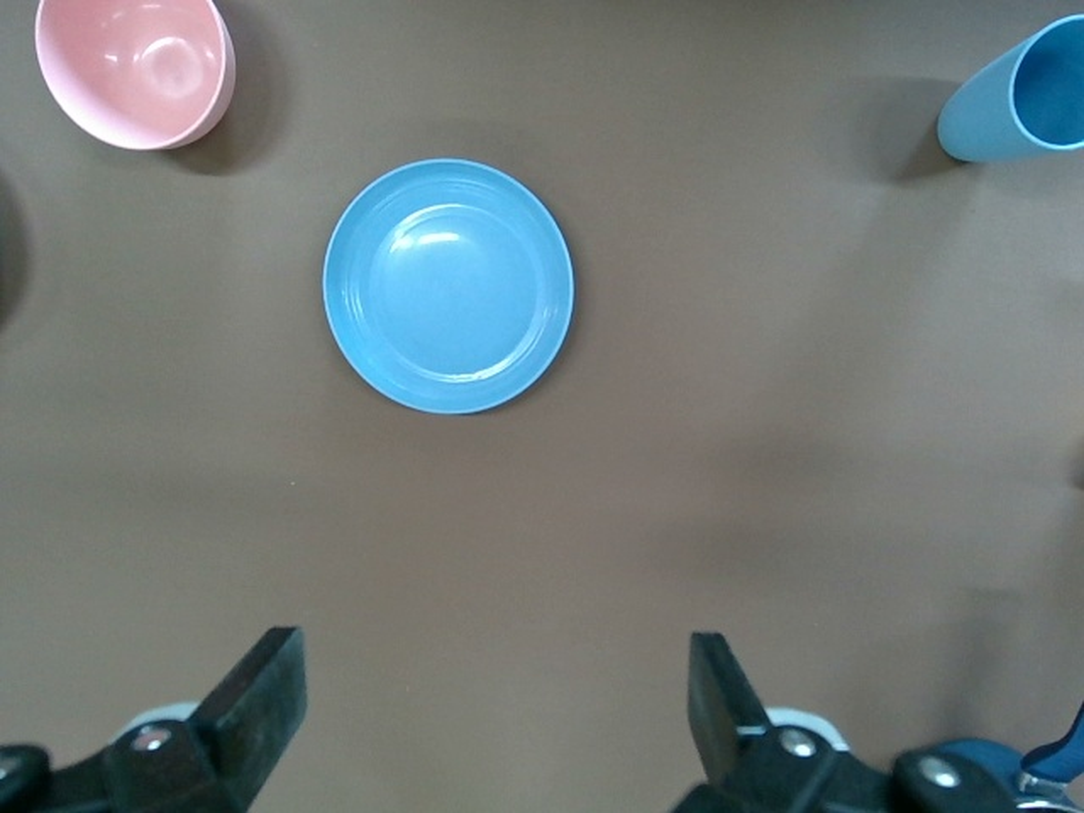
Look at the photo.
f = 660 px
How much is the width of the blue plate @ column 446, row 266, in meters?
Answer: Approximately 0.200 meters
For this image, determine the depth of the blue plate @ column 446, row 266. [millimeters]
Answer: Approximately 535 millimeters
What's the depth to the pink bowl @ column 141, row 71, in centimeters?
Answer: Approximately 50.7 centimeters
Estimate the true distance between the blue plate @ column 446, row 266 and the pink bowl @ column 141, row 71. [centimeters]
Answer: Approximately 27.9 centimeters
